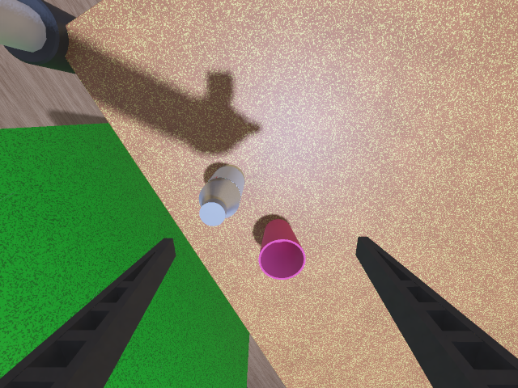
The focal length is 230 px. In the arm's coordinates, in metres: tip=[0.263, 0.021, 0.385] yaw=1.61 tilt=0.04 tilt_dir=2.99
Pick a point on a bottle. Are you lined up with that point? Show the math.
Bottle: at (221, 195)
Going straight down, the gripper lands at: (262, 142)
Offset right in the image ≈ -0.051 m
Offset up in the image ≈ -0.049 m
Image right, in the arm's axes = (cos(yaw), sin(yaw)) = (cos(1.61), sin(1.61)) = (-0.039, 0.999)
Image up, in the arm's axes = (-sin(yaw), cos(yaw)) = (-0.999, -0.039)
Move = offset right · image right + offset up · image up = -0.051 · (-0.039, 0.999) + (-0.049) · (-0.999, -0.039) = (0.051, -0.049) m
New position = tip + move = (0.263, 0.021) + (0.051, -0.049) = (0.314, -0.028) m
Length of the move = √(0.051² + (-0.049)²) = 0.071 m
Lined up (within 0.02 m)? 0.071 ≥ 0.02, so no
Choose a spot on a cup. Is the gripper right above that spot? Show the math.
Cup: at (282, 252)
Going straight down, the gripper lands at: (262, 142)
Offset right in the image ≈ 0.034 m
Offset up in the image ≈ -0.191 m
Image right, in the arm's axes = (cos(yaw), sin(yaw)) = (cos(1.61), sin(1.61)) = (-0.039, 0.999)
Image up, in the arm's axes = (-sin(yaw), cos(yaw)) = (-0.999, -0.039)
Move = offset right · image right + offset up · image up = 0.034 · (-0.039, 0.999) + (-0.191) · (-0.999, -0.039) = (0.189, 0.041) m
New position = tip + move = (0.263, 0.021) + (0.189, 0.041) = (0.452, 0.062) m
Length of the move = √(0.189² + 0.041²) = 0.193 m
Lined up (within 0.02 m)? 0.193 ≥ 0.02, so no
